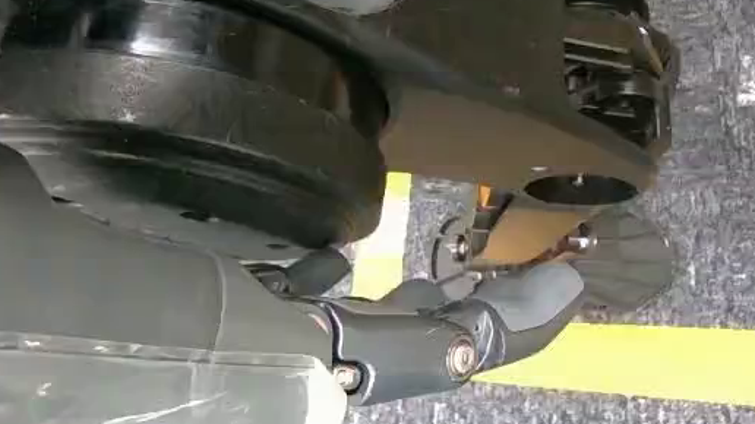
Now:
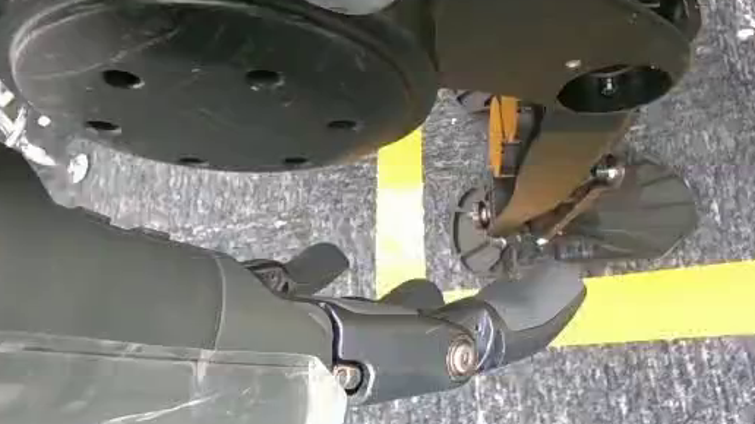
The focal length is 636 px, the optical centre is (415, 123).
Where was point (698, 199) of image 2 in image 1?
[676, 260]
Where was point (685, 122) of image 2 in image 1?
[674, 179]
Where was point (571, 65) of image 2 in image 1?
[536, 169]
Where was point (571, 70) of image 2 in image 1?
[537, 172]
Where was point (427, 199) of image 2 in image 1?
[412, 219]
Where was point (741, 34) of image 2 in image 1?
[741, 98]
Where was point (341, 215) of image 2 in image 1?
hidden
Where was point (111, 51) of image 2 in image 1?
moved
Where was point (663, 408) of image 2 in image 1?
out of view
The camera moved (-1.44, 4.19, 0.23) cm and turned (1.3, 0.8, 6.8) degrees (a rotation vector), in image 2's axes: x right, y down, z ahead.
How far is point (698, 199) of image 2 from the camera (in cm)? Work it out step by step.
Same point in image 1: (676, 260)
Lens distortion: small
With the camera's turn undone = (676, 260) rotated by (-1.3, -0.8, -6.8) degrees = (682, 243)
Shift in y = 243 − 199 = 44 px
Pixels from centre = 243 − 123 = 120 px
Depth = (focal length × move down − pixels from centre × move ahead) ÷ shift = (636 × 4.19 − 120 × 0.23) ÷ 44 = (2664.84 − 27.6) ÷ 44 = 2637.24 ÷ 44 = 59.9 cm
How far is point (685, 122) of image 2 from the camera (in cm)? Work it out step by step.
Same point in image 1: (674, 179)
Lens distortion: small
With the camera's turn undone = (674, 179) rotated by (-1.3, -0.8, -6.8) degrees = (670, 163)
Shift in y = 163 − 122 = 41 px
Pixels from centre = 163 − 123 = 40 px
Depth = (focal length × move down − pixels from centre × move ahead) ÷ shift = (636 × 4.19 − 40 × 0.23) ÷ 41 = (2664.84 − 9.2) ÷ 41 = 2655.64 ÷ 41 = 64.8 cm
